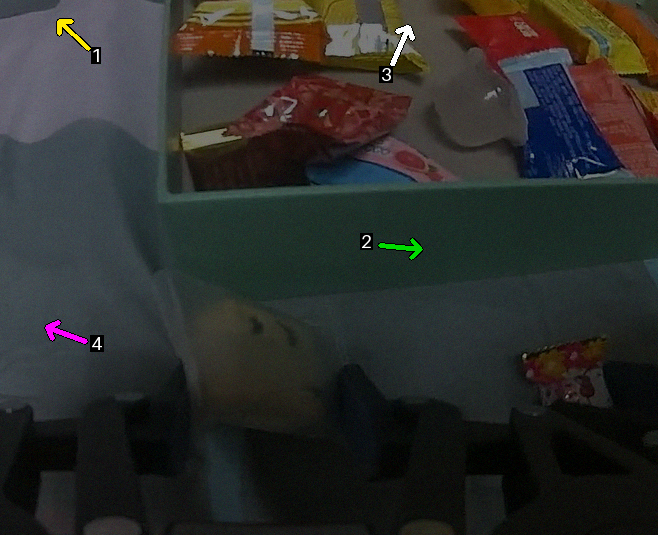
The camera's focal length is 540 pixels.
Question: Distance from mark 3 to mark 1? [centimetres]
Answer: 20.1 cm

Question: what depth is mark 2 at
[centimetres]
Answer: 17.3 cm

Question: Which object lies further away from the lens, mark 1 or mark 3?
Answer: mark 3

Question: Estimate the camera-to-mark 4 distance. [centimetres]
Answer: 16.4 cm

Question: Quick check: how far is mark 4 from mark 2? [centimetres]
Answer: 12.8 cm

